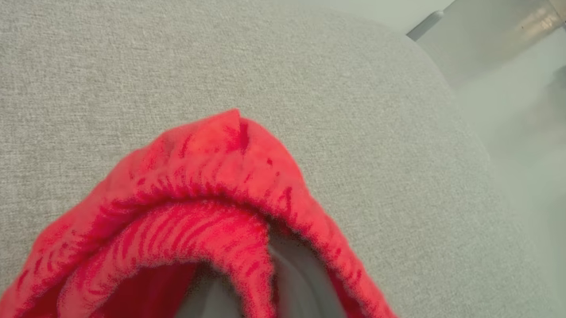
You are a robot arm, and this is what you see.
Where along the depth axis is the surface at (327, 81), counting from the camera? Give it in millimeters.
361
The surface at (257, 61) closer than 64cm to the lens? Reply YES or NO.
YES
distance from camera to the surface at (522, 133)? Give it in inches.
72.2
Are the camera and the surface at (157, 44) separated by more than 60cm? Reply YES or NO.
NO
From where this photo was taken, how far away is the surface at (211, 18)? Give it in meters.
0.316
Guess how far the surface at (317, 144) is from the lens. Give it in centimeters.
30.6
